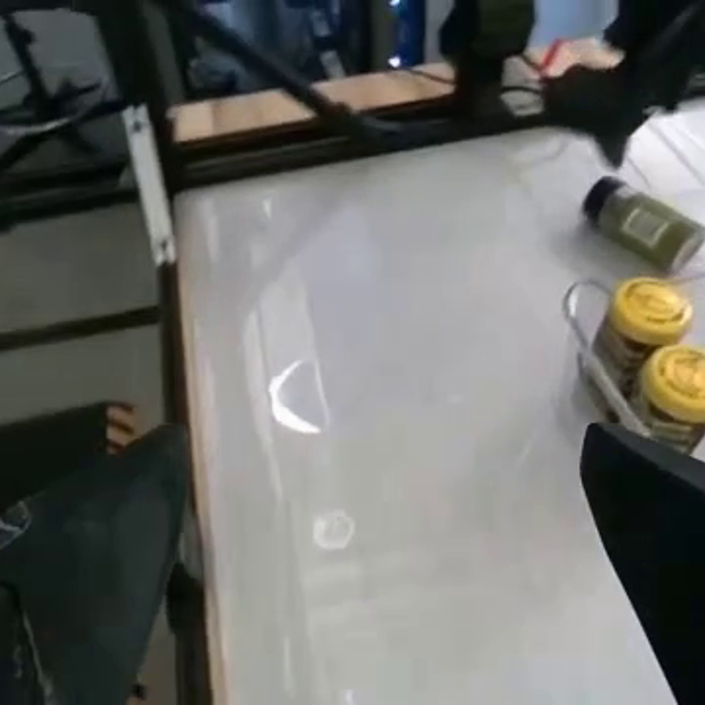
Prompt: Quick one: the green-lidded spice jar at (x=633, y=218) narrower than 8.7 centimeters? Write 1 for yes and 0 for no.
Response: 1

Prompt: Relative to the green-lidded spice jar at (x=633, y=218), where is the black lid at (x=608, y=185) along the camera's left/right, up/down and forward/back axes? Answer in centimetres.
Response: 1.1 centimeters left; 3.8 centimeters up; 3.0 centimeters forward

